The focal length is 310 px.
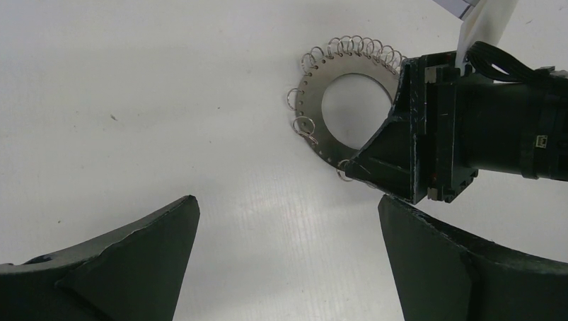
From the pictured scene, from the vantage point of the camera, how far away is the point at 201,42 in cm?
29.4

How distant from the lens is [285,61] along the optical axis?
0.31 metres

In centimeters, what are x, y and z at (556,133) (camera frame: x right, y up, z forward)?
(13.0, 1.3, 14.1)

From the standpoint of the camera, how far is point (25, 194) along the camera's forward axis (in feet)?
0.79

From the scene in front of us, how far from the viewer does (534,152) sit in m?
0.15

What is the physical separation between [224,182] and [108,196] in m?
0.09

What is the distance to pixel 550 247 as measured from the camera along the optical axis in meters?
0.33

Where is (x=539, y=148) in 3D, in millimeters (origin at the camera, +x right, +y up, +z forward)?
(126, 6, 146)

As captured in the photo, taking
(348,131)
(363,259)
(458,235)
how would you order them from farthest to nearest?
(348,131)
(363,259)
(458,235)

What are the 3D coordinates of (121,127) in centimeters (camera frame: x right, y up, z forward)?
(-13.9, 2.8, 26.5)

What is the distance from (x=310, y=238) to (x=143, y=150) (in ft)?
0.54

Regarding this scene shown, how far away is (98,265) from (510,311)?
0.301ft

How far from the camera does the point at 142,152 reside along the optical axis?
10.39 inches

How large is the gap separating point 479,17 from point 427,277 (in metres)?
0.14

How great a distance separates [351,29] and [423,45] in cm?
8.6

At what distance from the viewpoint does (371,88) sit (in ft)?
1.05

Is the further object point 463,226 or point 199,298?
point 463,226

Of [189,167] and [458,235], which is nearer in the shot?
[458,235]

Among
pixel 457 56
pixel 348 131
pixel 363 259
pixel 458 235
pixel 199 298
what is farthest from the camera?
pixel 348 131

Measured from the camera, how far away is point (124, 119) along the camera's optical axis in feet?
0.88

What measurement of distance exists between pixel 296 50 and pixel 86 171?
0.718 feet

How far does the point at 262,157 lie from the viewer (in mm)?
283

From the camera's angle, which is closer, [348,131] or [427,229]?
[427,229]
